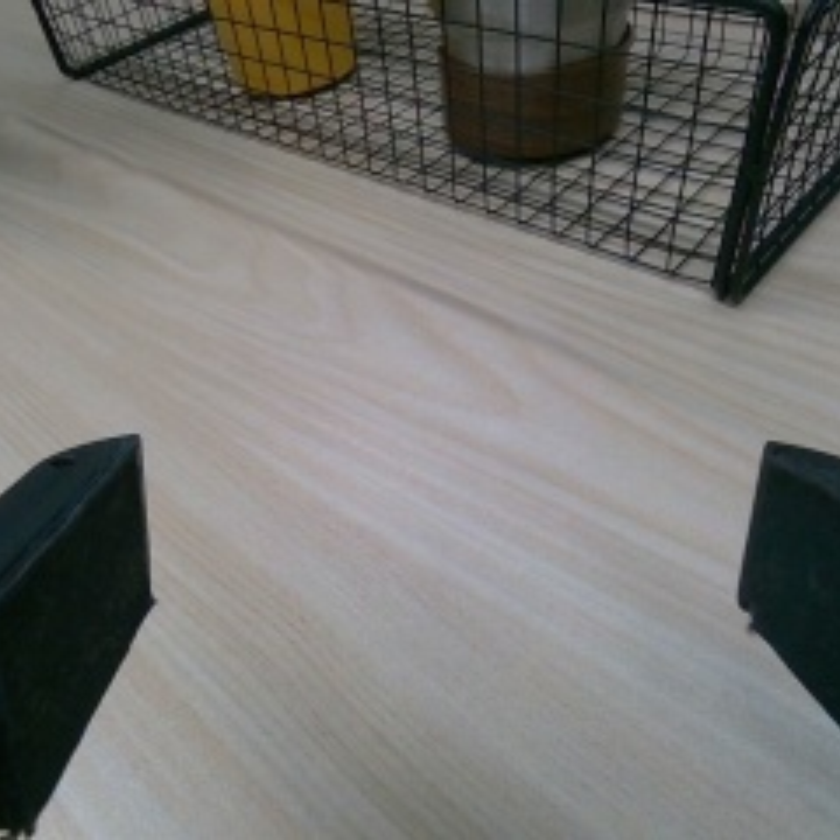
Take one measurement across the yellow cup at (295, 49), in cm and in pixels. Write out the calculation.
Real span: about 5.7 cm
Opposite edges: (225, 49), (351, 49)
Span in the image = 351 - 225 = 126 px
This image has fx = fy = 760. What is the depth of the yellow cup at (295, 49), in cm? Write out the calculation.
Depth = focal length * real span / span in the image = 760 * 5.7 / 126 = 34.4 cm
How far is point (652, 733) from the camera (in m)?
0.136
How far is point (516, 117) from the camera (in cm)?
26.1
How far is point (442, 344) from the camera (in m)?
0.217
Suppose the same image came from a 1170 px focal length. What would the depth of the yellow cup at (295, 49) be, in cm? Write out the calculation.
Depth = focal length * real span / span in the image = 1170 * 5.7 / 126 = 52.9 cm
